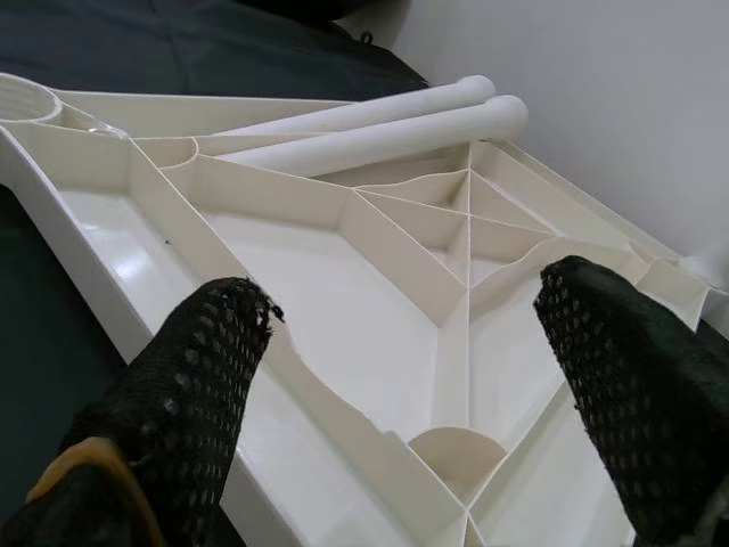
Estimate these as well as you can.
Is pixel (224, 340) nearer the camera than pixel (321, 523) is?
Yes
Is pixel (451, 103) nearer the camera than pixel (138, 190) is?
No
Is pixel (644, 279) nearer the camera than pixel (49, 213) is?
No
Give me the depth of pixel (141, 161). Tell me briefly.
The range from the camera to pixel (141, 161) is 22.0cm.
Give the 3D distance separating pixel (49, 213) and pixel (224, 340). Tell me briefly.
The straight-line distance between pixel (49, 213) and pixel (224, 340) is 14.4cm.
